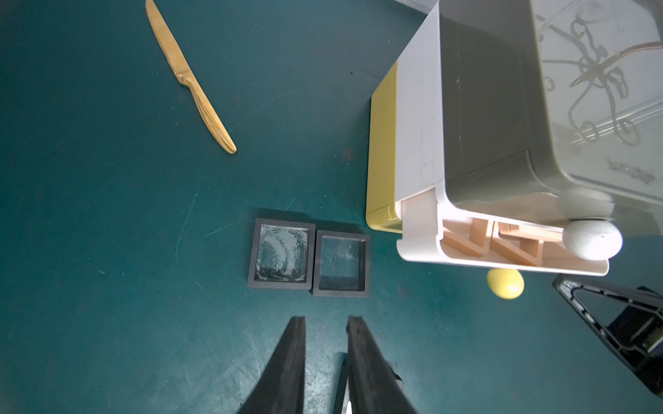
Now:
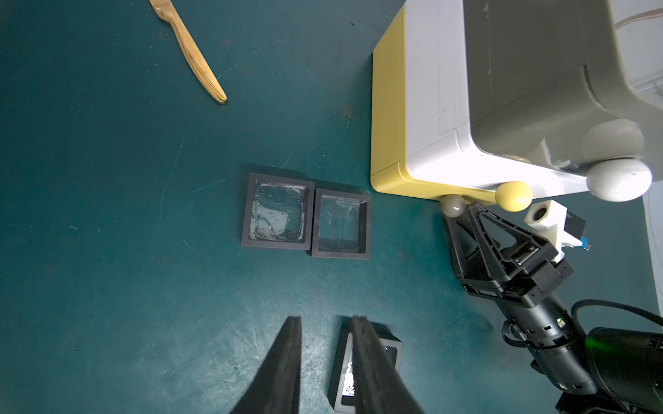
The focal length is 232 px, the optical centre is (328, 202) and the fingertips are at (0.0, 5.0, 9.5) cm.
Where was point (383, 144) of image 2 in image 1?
[377, 186]
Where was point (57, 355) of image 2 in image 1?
[83, 390]
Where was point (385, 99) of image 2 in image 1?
[379, 143]
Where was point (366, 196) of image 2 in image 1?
[365, 235]
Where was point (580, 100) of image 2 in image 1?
[528, 179]
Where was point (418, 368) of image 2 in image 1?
[421, 407]
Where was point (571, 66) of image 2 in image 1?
[519, 147]
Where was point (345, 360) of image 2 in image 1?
[345, 398]
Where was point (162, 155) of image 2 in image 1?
[179, 204]
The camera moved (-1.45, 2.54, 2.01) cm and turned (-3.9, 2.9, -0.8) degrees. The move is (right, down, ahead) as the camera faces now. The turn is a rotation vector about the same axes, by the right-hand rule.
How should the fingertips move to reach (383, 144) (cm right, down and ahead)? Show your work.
In image 1: (377, 186)
Lens distortion: small, but non-square pixels can throw off triangulation
Depth ~ 27.1 cm
Right of the camera ~ 6.4 cm
Down from the camera ~ -6.3 cm
From the fingertips = (right, down, depth) - fingertips = (6.4, -6.3, 27.1) - (0.0, 5.0, 9.5) = (6.4, -11.3, 17.6) cm
If I closed now, would that point be between the fingertips? no
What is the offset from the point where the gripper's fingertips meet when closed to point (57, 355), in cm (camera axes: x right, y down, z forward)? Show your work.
In image 1: (83, 390)
Lens distortion: small, but non-square pixels can throw off triangulation
Depth ~ 18.2 cm
Right of the camera ~ -21.4 cm
Down from the camera ~ 11.3 cm
From the fingertips = (right, down, depth) - fingertips = (-21.4, 11.3, 18.2) - (0.0, 5.0, 9.5) = (-21.4, 6.3, 8.7) cm
If I closed now, would that point be between the fingertips? no
